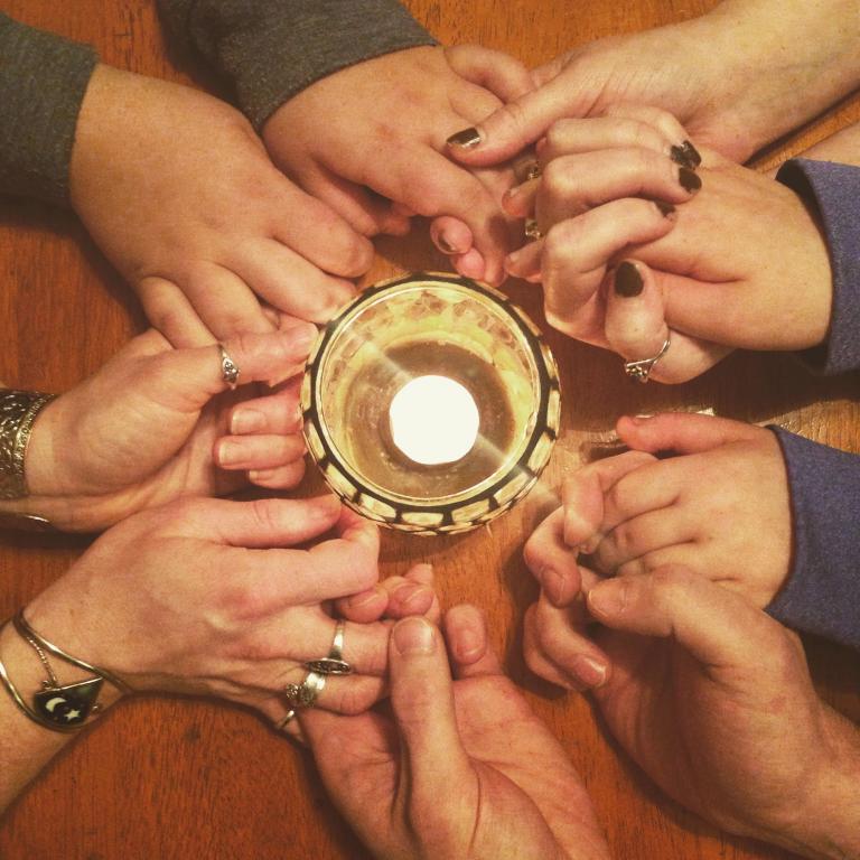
In reality, the silver ring at (333, 656) is 0.022 m wide.
The real-world width of the lit candle at (433, 420) is close to 0.034 m.
To grasp the glass candle holder at (431, 403), the gripper must open about 0.096 m.
